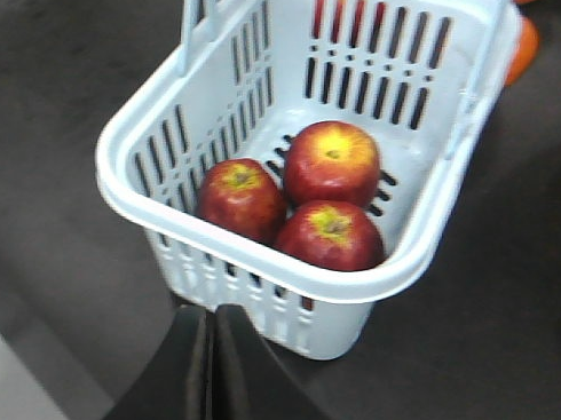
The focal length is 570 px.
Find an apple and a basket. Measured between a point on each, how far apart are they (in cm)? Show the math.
Apple: pixel (330, 235), depth ≈ 35.8 cm
Basket: pixel (394, 49), depth ≈ 44.9 cm
Offset in the image plane ≈ 15.6 cm
Depth offset = 44.9 - 35.8 = 9.1 cm
Total distance = √(offset in the image plane² + depth offset²) = √(15.6² + 9.1²) = 18.1 cm
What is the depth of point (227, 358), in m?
0.095
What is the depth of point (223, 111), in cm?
44.4
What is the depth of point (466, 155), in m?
0.300
